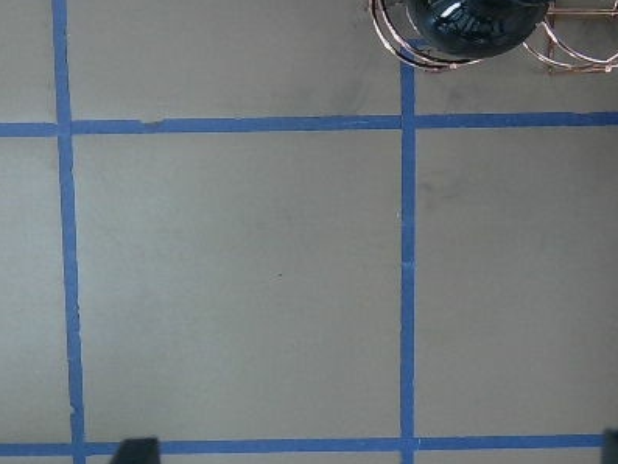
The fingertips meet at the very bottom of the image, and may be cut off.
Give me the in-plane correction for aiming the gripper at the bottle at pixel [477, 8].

right: 0.058 m / up: 0.118 m

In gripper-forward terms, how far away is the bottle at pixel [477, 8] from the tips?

0.186 m

